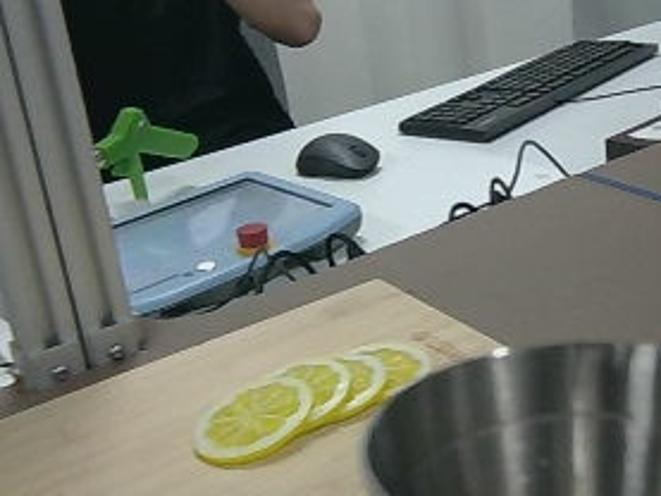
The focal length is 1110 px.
Tell me whether the spot at pixel (x=22, y=127) is closer to the camera than the spot at pixel (x=278, y=261).
Yes
How far is the spot at pixel (x=122, y=146) from where the picture was taken, in mm? Answer in a sentence.
The spot at pixel (x=122, y=146) sits about 1218 millimeters away.
Give an estimate of the distance between the spot at pixel (x=122, y=146) and the spot at pixel (x=36, y=227). (Unit: mm) Tell me briefly.
Around 601 millimeters, point to point.
Which is closest to the camera between the spot at pixel (x=27, y=120) and the spot at pixel (x=351, y=156)? Answer in a sentence.
It looks like the spot at pixel (x=27, y=120) is nearer.
Looking at this photo, what's the depth of the spot at pixel (x=411, y=373), in mm? Answer in a sentence.
I'd say 566 millimeters.
